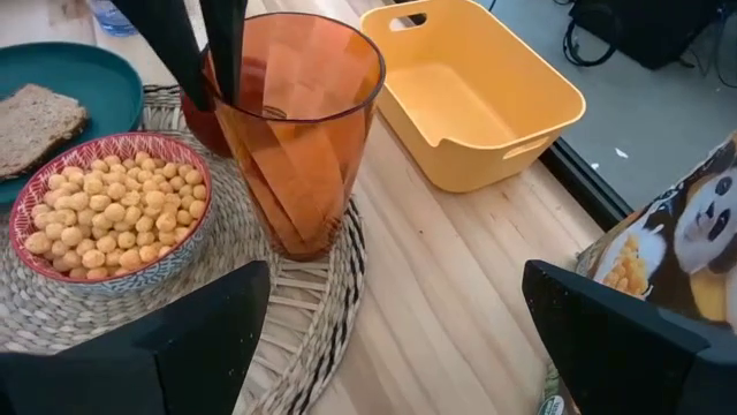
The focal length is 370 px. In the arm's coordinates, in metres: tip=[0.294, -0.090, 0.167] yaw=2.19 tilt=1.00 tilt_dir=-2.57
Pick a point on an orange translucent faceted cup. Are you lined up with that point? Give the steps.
Orange translucent faceted cup: at (297, 127)
Spot straight below the gripper: (362, 391)
Error right in the image ≈ -0.040 m
Error up in the image ≈ 0.079 m
Image right, in the arm's axes = (cos(yaw), sin(yaw)) = (cos(2.19), sin(2.19)) = (-0.580, 0.814)
Image up, in the arm's axes = (-sin(yaw), cos(yaw)) = (-0.814, -0.580)
Move = error right * image right + error up * image up = -0.040 * (-0.580, 0.814) + 0.079 * (-0.814, -0.580) = (-0.041, -0.078) m
Goal = tip + move = (0.294, -0.090) + (-0.041, -0.078) = (0.253, -0.168) m
Distance to move = sqrt((-0.041)^2 + (-0.078)^2) = 0.088 m
Lined up (within 0.02 m)? 0.088 >= 0.02, so no
